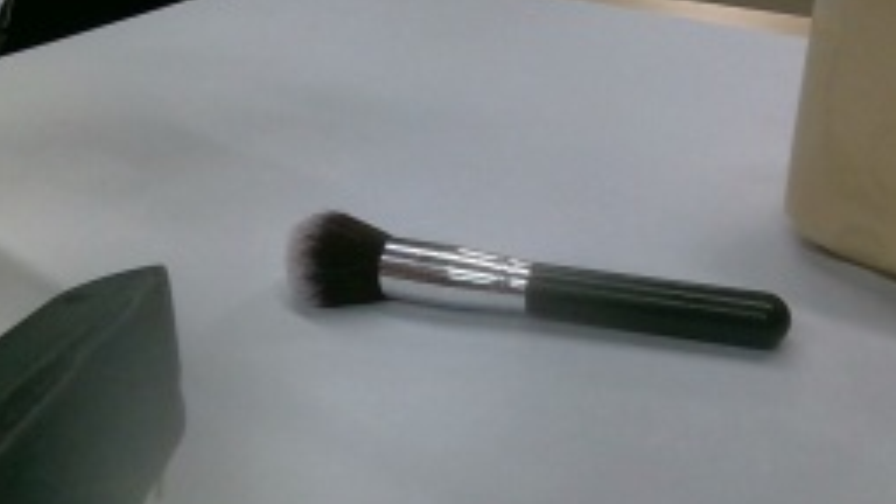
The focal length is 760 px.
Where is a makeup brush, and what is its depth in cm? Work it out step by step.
Location: (358, 267)
Opposite edges: (292, 256), (783, 303)
Size in pixels = √((783 - 292)² + (303 - 256)²) = 493 px
Actual size ≈ 15.7 cm
Depth = focal length × actual size / size in pixels = 760 × 15.7 / 493 = 24.2 cm
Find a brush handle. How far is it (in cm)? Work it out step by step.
Location: (617, 302)
Opposite edges: (526, 288), (790, 324)
Size in pixels = √((790 - 526)² + (324 - 288)²) = 266 px
Actual size ≈ 7.9 cm
Depth = focal length × actual size / size in pixels = 760 × 7.9 / 266 = 22.6 cm
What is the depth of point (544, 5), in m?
0.54
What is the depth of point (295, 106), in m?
0.41
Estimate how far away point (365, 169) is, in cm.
34.8
